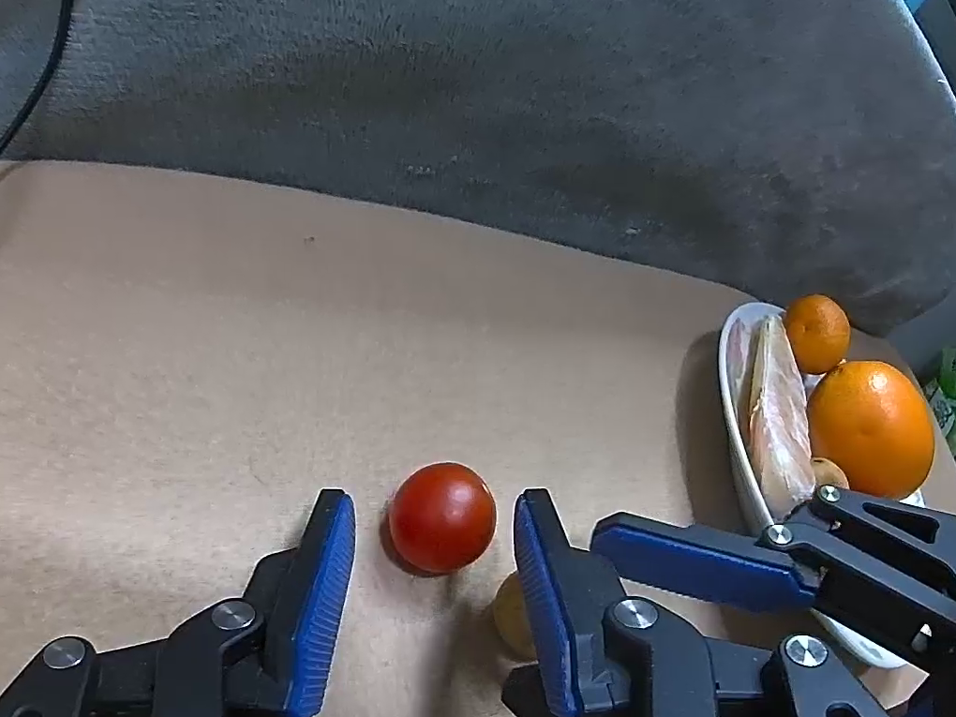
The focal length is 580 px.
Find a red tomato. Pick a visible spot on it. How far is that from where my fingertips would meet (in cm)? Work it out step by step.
Where the fingertips would meet: at (433, 506), depth ~ 13.1 cm
Red tomato: at (441, 517), depth ~ 12.0 cm
Ahead = object depth - fingertip depth = 12.0 - 13.1 = -1.1 cm
Right of the fingertips ~ 0.2 cm
Down from the fingertips ~ 0.0 cm
Distance = sqrt(ahead**2 + right**2 + down**2) = sqrt((-1.1)**2 + 0.2**2 + 0.0**2) = 1.1 cm
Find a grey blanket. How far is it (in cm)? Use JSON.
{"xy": [447, 16], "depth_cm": 14.3}
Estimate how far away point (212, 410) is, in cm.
12.9
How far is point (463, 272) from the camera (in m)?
0.20
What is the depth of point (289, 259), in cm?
16.6
